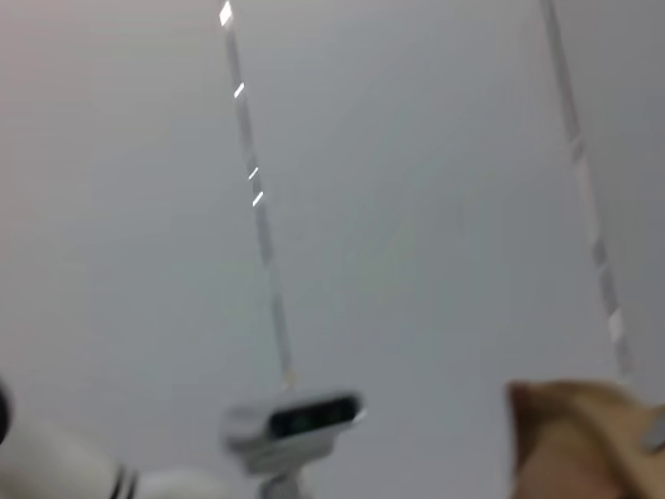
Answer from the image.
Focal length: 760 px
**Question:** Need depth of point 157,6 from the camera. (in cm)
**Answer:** Roughly 84.3 centimeters.

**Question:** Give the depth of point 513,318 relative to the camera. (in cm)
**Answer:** Roughly 88.1 centimeters.

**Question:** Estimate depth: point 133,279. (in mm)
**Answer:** Roughly 797 millimeters.

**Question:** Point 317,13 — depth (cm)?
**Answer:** Roughly 88.6 centimeters.

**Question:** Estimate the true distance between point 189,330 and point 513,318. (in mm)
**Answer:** Roughly 367 millimeters.

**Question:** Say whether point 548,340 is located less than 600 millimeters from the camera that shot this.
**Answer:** No.

